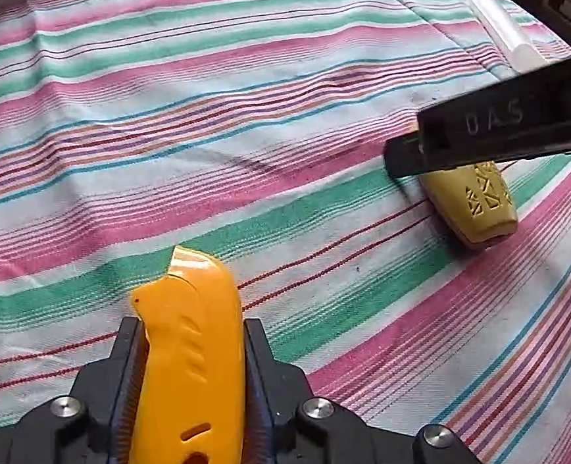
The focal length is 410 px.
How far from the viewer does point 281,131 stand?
0.197 m

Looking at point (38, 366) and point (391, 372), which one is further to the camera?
point (391, 372)

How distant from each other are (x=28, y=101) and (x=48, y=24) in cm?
9.3

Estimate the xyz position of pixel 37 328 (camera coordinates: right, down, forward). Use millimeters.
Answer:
(-80, 33, 113)

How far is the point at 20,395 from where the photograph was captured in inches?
3.85

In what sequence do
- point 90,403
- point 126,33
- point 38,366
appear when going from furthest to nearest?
point 126,33 > point 38,366 > point 90,403

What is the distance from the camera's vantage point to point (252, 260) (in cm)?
15.0

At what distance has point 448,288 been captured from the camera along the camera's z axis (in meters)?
0.162

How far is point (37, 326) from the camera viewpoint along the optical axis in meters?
0.114

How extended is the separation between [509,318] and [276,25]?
0.234 metres

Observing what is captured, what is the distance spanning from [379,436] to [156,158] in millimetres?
142

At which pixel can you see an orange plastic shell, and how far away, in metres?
(188, 376), 0.092 metres

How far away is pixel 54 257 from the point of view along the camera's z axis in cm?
13.0

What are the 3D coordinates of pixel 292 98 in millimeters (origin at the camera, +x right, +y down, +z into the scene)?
(6, -73, 215)

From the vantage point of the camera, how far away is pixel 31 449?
5.3 centimetres

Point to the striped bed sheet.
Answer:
(125, 132)

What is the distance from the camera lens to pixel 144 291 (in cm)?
10.4

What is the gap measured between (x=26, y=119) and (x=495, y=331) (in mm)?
241

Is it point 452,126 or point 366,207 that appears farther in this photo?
point 366,207
